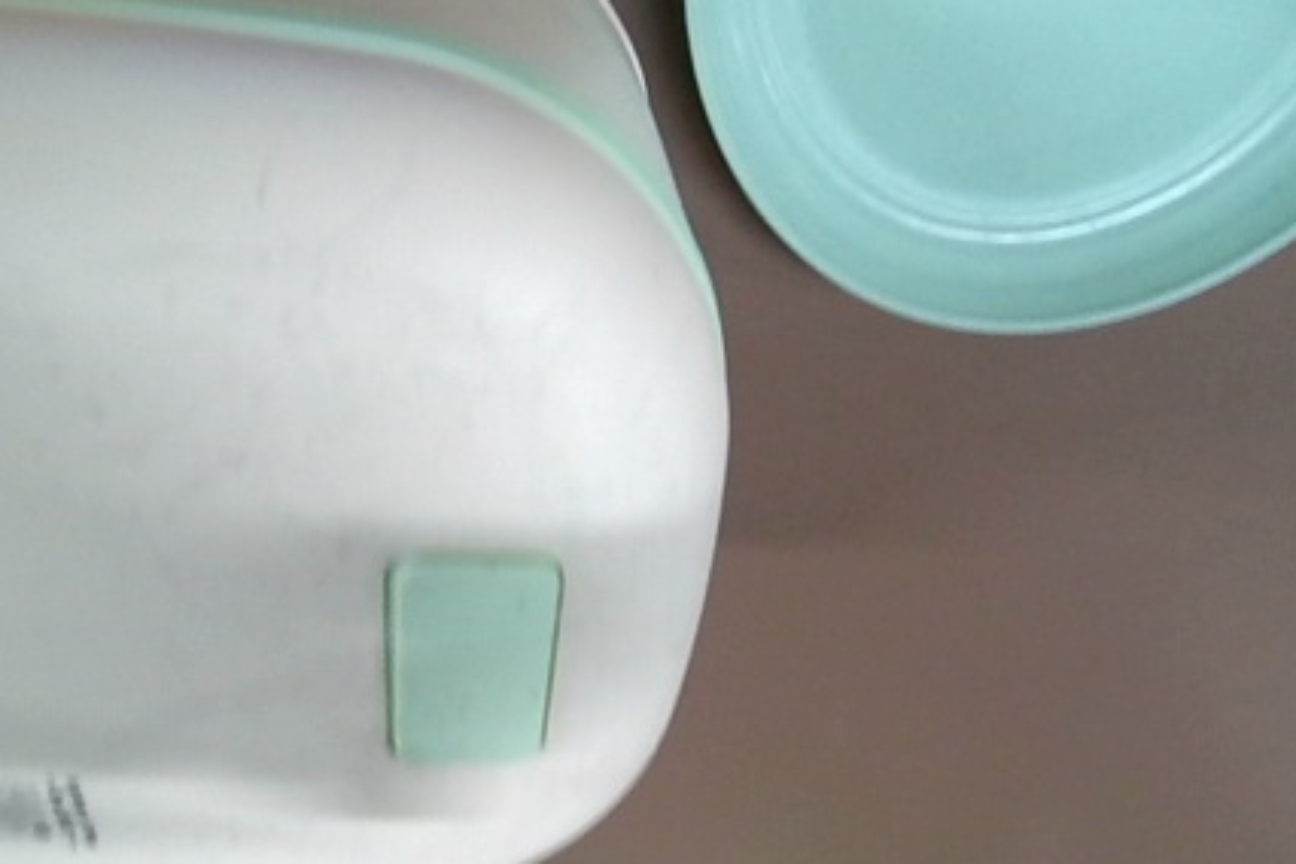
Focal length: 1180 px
| the pale green button at (x=476, y=658) real width | 2.6 cm |
| measured distance the pale green button at (x=476, y=658) to the cooker at (x=129, y=424) | 6.1 cm |
